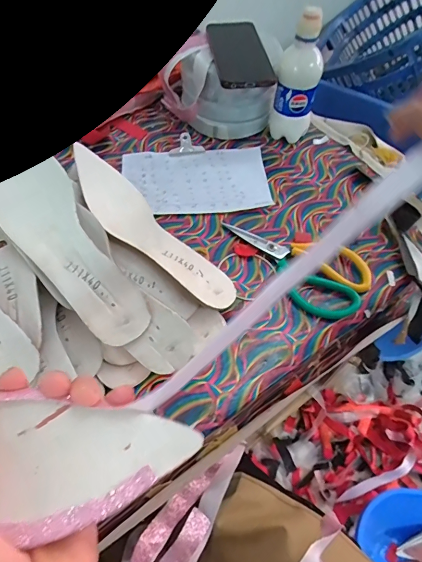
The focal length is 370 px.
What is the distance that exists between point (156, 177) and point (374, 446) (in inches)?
35.21

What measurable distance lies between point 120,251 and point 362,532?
0.88 metres

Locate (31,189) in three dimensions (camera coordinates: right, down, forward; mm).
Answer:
(-176, -90, 364)

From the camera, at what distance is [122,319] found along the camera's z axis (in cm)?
35.5

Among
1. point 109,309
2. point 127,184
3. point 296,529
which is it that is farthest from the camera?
point 127,184

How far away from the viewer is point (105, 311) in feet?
1.16

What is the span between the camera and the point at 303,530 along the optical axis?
0.39 m

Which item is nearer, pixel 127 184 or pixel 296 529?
pixel 296 529

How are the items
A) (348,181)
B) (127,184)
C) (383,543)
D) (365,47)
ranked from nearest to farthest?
1. (127,184)
2. (348,181)
3. (383,543)
4. (365,47)

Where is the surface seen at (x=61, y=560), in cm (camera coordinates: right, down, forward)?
(-7.2, 13.4, 17.9)

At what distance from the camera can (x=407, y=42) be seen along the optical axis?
29.02 inches

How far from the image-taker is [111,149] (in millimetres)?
578

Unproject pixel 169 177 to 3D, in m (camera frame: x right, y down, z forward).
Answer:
(-0.060, -0.150, 0.541)

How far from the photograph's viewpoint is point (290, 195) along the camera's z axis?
0.53m

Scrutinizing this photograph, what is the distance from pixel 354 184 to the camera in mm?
554

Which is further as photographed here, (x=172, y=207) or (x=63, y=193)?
(x=172, y=207)

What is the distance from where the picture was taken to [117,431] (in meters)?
0.21

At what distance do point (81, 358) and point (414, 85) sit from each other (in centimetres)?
83.5

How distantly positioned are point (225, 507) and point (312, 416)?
0.66 meters

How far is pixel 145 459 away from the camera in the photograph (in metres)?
0.20

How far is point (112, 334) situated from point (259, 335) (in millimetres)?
156

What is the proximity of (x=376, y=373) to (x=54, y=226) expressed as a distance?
39.92 inches

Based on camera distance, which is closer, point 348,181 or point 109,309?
point 109,309
